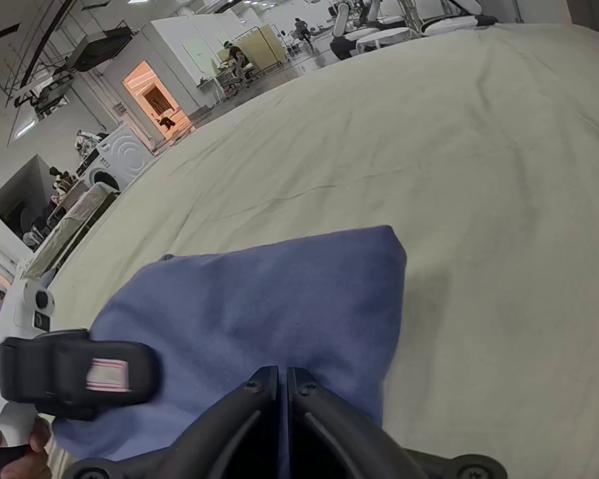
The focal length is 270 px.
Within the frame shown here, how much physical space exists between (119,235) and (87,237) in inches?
17.85

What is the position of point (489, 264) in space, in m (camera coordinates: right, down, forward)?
(0.102, 0.012, 0.120)

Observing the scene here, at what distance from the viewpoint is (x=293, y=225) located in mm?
220

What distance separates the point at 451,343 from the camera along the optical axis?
10.4 centimetres

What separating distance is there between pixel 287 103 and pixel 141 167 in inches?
101.75

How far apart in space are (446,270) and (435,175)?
0.290 feet

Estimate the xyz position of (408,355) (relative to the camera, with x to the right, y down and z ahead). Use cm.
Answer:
(5.2, 5.3, 11.0)

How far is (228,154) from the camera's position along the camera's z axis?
47.0 cm

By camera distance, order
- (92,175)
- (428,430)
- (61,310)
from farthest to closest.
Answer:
(92,175), (61,310), (428,430)

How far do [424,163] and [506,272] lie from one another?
0.389 feet

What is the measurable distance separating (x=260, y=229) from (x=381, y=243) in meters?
0.15

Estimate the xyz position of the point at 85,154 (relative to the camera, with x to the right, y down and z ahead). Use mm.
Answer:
(-2205, -942, 2103)

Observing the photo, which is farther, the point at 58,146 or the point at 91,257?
the point at 58,146

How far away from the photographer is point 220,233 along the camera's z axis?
26.7cm

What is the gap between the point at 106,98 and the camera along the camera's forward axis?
558.3 cm

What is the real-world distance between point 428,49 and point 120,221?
86.8cm

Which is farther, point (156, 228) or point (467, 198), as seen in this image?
point (156, 228)

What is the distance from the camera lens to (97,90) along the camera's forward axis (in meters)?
5.28

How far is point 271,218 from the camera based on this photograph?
0.795ft

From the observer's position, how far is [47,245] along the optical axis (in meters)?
1.19

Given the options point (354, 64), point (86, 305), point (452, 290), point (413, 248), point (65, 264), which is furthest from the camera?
point (65, 264)

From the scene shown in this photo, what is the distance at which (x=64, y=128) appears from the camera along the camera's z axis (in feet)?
15.86
